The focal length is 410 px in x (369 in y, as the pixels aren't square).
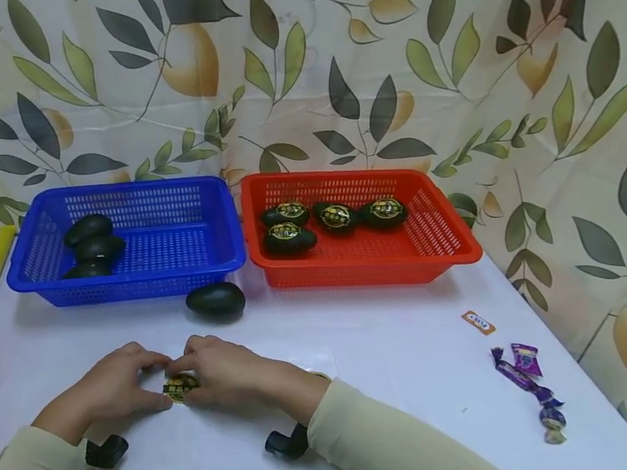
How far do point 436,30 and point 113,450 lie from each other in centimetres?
75.9

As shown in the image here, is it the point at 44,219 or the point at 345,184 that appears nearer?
the point at 44,219

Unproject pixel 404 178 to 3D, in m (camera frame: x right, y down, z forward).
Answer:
(0.166, -0.116, 0.831)

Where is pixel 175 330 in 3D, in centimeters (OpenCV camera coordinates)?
(-21.1, 16.5, 59.5)

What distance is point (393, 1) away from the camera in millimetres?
606

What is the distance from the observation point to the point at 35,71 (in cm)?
52.0

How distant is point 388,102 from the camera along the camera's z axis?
72.5 centimetres

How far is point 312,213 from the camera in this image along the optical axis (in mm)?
800

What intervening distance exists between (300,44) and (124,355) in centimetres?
54.5

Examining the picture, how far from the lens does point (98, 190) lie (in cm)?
70.1

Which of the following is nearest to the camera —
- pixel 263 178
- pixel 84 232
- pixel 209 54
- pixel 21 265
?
pixel 21 265

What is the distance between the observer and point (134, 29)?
20.83 inches

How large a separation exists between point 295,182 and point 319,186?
0.161 ft

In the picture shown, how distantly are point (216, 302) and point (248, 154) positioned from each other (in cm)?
31.2

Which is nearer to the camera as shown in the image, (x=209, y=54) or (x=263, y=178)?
(x=209, y=54)

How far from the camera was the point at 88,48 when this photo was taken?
1.716 feet

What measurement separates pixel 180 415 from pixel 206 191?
0.424 metres

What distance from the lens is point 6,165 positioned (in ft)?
1.972

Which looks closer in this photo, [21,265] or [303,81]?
[21,265]

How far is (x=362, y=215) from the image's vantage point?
0.816m

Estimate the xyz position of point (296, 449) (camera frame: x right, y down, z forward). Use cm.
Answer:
(-1.8, 26.4, 44.3)

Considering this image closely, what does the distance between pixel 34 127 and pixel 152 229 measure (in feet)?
0.901

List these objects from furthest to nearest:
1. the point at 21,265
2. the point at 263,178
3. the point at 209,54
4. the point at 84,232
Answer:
the point at 263,178, the point at 84,232, the point at 209,54, the point at 21,265
